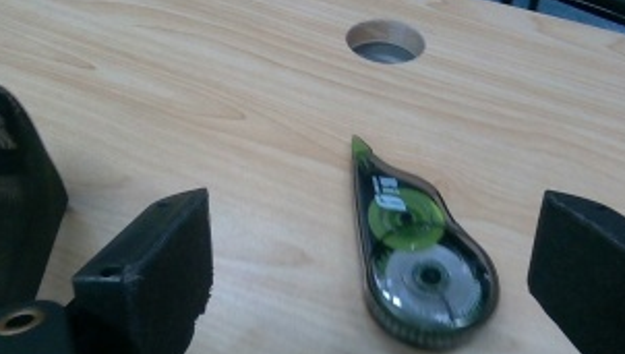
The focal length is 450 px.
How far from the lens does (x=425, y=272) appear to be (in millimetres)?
162

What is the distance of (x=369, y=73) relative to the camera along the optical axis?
10.41 inches

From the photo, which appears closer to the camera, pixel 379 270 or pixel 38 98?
pixel 379 270

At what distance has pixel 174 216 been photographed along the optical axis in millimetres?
85

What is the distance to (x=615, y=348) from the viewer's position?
0.241 feet

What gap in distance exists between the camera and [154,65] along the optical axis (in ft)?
0.87

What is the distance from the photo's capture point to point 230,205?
0.20 m

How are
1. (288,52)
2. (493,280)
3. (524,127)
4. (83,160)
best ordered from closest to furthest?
(493,280)
(83,160)
(524,127)
(288,52)

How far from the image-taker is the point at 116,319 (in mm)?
66

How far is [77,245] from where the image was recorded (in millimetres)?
185

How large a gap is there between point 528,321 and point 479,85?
14.3cm

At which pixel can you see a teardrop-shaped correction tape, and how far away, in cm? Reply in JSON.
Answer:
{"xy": [419, 257], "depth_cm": 16.6}

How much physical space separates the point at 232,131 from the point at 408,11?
161 millimetres

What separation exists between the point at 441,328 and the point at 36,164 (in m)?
0.15

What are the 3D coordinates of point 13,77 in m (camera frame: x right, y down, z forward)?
(-0.166, -0.055, 0.257)

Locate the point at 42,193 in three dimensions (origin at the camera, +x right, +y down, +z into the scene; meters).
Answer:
(-0.093, 0.006, 0.157)

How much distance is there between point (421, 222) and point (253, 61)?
149 millimetres

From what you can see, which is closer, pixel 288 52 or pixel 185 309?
pixel 185 309
